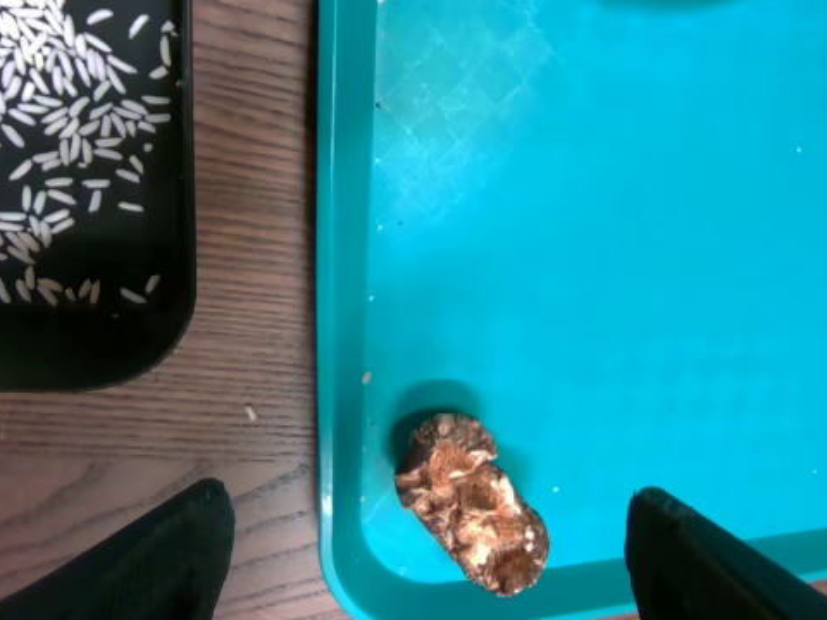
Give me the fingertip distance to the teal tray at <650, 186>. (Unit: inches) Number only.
6
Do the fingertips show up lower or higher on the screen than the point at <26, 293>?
lower
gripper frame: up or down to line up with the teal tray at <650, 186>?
up
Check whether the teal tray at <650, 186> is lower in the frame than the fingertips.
no
